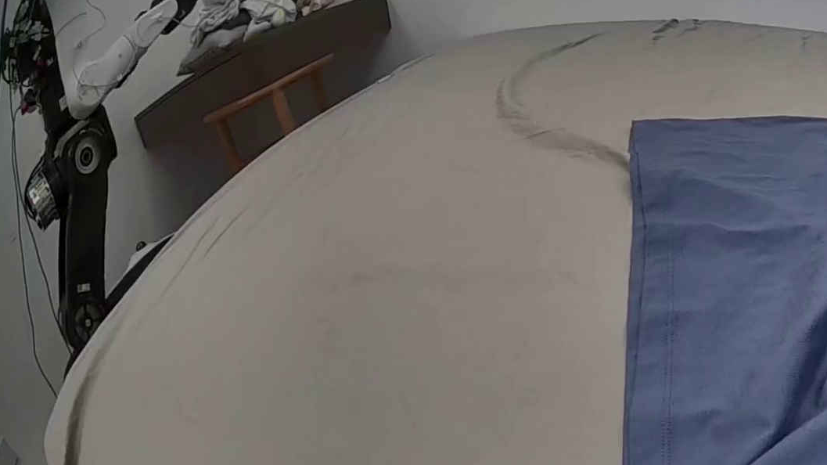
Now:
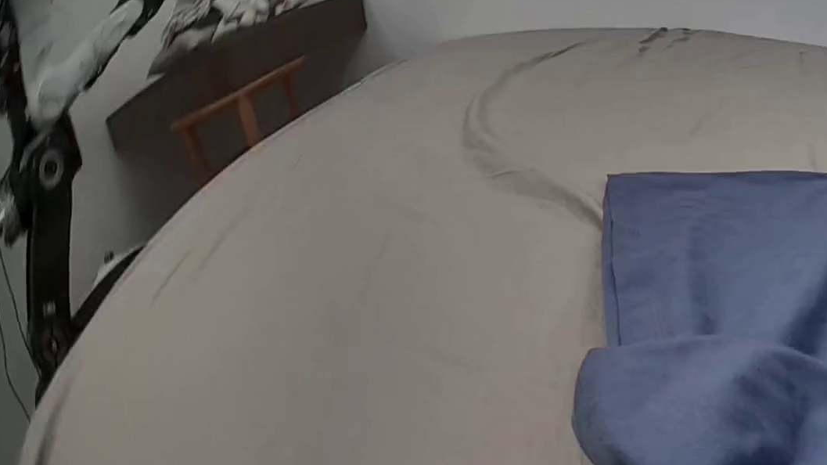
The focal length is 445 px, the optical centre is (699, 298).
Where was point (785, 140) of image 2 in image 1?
[786, 105]
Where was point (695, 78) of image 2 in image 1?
[705, 59]
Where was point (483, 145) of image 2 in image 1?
[516, 114]
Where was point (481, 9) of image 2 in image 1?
[501, 7]
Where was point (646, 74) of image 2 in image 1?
[660, 57]
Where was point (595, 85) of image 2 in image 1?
[613, 67]
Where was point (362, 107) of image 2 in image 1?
[396, 93]
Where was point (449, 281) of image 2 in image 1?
[496, 208]
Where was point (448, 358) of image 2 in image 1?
[498, 259]
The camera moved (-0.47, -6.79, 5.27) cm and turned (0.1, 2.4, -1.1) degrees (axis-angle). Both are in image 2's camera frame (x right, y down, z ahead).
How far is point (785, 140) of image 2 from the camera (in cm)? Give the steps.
Match in image 1: (786, 105)
Lens distortion: too large to triangulate
Depth ≈ 51.8 cm
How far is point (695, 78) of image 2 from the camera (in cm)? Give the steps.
Match in image 1: (705, 59)
Lens distortion: too large to triangulate
Depth ≈ 69.6 cm
